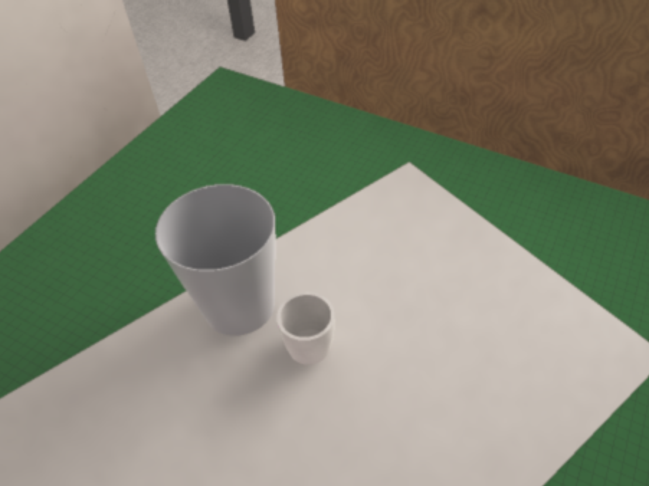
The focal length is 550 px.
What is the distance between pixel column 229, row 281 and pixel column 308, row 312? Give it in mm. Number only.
92
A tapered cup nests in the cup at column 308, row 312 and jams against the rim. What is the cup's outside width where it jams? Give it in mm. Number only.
43
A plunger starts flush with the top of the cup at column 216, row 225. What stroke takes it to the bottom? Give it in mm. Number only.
110
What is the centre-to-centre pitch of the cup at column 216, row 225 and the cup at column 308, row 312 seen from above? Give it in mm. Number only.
83
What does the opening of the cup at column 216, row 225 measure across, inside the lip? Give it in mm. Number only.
91
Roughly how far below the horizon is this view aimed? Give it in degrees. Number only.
49
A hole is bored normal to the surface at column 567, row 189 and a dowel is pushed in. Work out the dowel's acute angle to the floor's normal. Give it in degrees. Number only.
0
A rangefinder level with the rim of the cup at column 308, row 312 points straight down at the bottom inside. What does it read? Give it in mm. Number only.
49
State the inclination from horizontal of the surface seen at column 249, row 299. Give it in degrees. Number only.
83
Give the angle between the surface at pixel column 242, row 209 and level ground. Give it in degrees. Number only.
84
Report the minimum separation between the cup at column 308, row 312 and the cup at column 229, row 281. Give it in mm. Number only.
19
